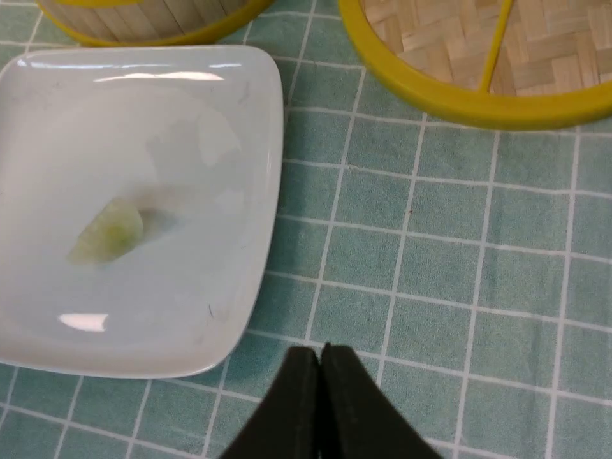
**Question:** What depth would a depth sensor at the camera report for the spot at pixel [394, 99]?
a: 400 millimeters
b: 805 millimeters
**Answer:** a

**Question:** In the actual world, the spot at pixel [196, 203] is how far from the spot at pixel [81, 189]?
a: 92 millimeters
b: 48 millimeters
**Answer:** a

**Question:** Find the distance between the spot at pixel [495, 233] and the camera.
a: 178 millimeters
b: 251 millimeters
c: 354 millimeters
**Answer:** c

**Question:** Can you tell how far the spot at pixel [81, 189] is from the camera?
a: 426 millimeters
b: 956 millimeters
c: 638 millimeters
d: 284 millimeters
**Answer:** a

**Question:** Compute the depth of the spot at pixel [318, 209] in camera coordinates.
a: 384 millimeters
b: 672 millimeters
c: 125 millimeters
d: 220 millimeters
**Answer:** a

